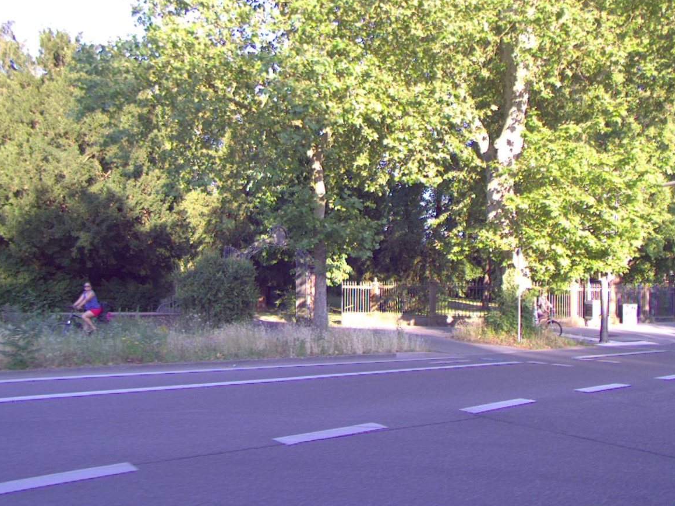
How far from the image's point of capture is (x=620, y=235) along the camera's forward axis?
20248mm

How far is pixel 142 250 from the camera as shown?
31818 millimetres

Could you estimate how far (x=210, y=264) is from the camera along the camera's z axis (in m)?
24.5

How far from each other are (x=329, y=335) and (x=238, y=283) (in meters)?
10.1

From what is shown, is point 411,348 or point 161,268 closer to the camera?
point 411,348

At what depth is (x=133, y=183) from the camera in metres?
27.4

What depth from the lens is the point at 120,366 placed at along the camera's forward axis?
10381 mm

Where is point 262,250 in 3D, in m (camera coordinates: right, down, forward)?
(-5.12, -0.17, 38.24)

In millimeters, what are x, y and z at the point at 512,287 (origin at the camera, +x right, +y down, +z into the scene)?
(6003, 1188, 20900)

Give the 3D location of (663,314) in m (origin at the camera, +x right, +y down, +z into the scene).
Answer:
(18.80, 3.50, 36.15)

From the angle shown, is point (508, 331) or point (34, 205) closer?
point (508, 331)

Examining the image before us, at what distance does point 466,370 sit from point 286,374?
3.52 meters

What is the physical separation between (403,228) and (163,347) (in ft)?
112

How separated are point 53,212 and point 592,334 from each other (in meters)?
23.7

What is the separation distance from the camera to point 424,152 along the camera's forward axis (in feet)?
46.9

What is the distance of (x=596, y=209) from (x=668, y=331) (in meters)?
7.51

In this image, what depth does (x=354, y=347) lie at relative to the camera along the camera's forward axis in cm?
1441

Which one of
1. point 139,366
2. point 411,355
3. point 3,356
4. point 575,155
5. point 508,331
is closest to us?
point 3,356

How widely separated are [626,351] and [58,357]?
14.6m

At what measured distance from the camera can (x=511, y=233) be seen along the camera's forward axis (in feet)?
69.9

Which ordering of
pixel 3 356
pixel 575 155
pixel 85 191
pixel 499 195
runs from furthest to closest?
pixel 85 191 → pixel 499 195 → pixel 575 155 → pixel 3 356

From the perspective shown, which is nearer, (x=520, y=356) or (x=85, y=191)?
(x=520, y=356)

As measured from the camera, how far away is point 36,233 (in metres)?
25.9
